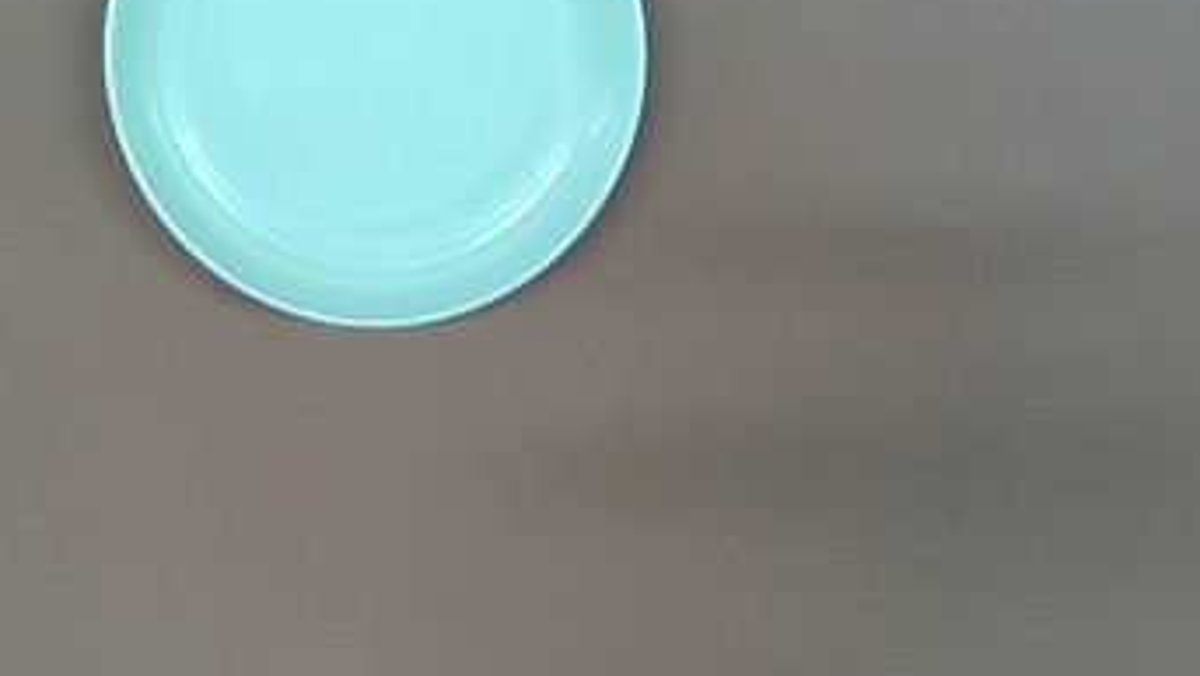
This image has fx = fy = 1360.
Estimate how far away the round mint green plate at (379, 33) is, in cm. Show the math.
Actual size ≈ 19.8 cm
Opposite edges: (106, 52), (645, 52)
Apparent size = 645 - 106 = 539 px
Distance from the camera = focal length × actual size / apparent size = 1360 × 19.8 / 539 = 50.0 cm
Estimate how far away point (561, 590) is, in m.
0.596
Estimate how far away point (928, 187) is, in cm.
54.4
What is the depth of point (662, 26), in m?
0.520
